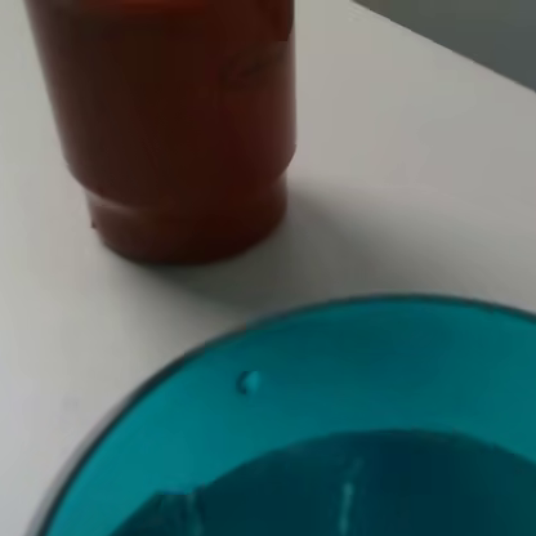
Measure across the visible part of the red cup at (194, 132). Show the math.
Real size: about 7.2 cm
Endpoints: (58, 132), (295, 132)
Size in the image = 295 - 58 = 237 px
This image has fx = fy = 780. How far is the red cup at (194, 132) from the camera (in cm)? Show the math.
Distance = focal length * real size / size in the image = 780 * 7.2 / 237 = 23.7 cm
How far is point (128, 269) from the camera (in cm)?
26.3
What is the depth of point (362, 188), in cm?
30.4
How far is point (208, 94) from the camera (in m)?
0.22
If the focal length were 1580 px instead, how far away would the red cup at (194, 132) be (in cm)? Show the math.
Distance = focal length * real size / size in the image = 1580 * 7.2 / 237 = 48.0 cm
